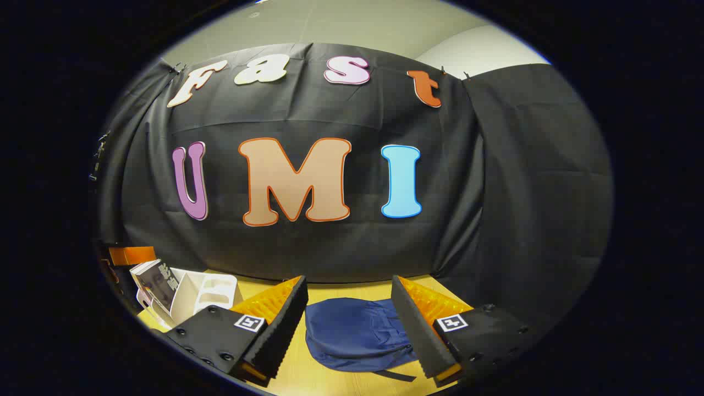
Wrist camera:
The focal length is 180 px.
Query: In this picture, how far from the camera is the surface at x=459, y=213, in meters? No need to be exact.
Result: Approximately 0.71 meters.
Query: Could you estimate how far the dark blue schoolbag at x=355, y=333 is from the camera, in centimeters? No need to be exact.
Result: 31 centimeters, roughly.
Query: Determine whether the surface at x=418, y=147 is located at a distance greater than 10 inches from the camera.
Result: Yes.
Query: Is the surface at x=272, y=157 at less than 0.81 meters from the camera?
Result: Yes.
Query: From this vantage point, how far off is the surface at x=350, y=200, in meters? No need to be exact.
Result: Estimated at 0.58 meters.
